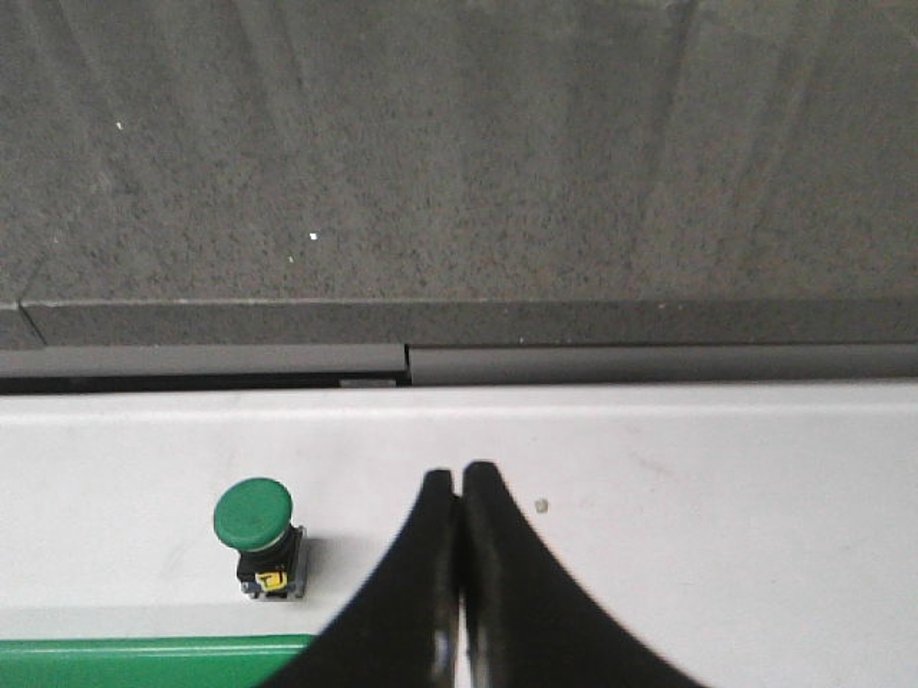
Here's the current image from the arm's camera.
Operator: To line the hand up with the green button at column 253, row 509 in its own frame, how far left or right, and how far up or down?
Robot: left 10.4 cm, down 13.7 cm
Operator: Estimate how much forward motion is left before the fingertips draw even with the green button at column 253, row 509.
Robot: approx. 19.9 cm
